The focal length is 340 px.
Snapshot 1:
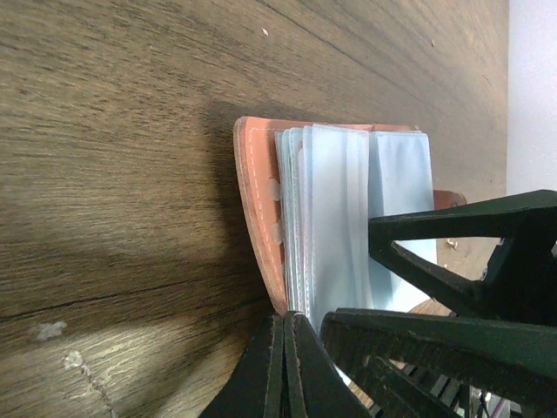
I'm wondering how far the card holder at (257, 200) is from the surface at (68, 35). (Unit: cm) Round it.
about 5cm
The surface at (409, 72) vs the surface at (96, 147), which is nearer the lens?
the surface at (96, 147)
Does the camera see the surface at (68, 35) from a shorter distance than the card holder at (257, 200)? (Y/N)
Y
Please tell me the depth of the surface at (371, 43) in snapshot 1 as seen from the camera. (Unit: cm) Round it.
about 17cm
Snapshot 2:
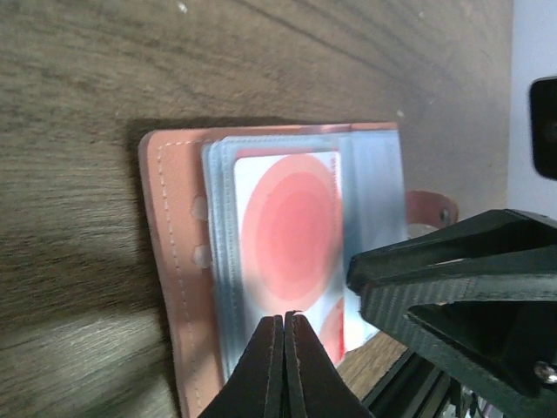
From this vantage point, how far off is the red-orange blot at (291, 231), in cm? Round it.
about 11cm
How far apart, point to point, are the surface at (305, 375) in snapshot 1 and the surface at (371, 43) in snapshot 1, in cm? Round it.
about 17cm
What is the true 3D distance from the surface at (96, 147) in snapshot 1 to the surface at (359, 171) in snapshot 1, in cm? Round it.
about 9cm
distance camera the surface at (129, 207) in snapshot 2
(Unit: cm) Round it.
about 8cm
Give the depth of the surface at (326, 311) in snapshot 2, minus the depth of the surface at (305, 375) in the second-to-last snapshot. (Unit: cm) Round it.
7cm
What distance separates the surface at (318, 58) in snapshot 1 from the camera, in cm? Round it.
about 14cm
